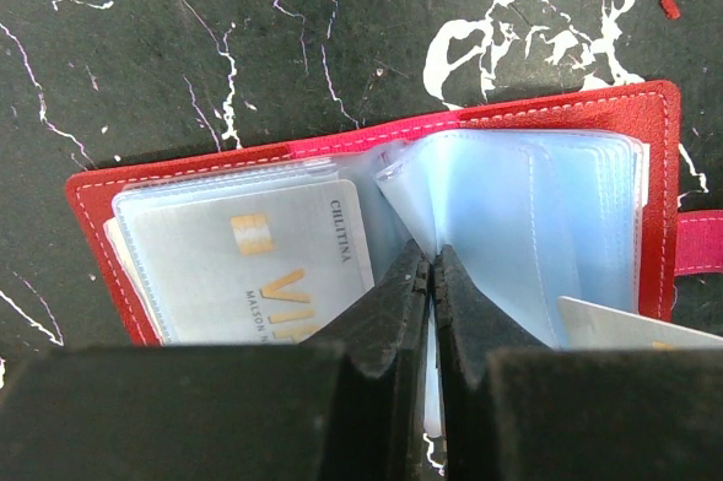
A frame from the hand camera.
**How much space is there between your fingertips and the pale credit card at (x=251, y=265)? Answer in a sentence.**
Right now, the pale credit card at (x=251, y=265) is 1.9 in from the gripper tips.

